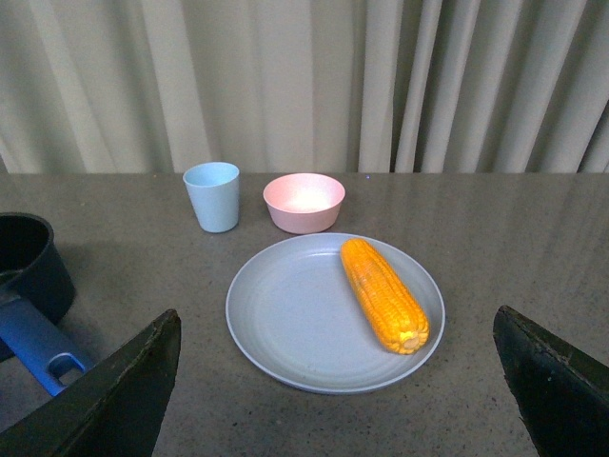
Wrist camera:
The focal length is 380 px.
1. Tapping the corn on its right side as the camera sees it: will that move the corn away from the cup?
No.
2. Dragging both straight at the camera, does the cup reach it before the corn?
No.
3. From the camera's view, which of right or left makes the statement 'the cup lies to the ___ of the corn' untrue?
Right.
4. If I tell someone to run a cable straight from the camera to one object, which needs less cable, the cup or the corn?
The corn.
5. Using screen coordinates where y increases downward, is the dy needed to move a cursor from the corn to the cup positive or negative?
Negative.
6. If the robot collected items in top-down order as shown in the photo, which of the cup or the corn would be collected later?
The corn.
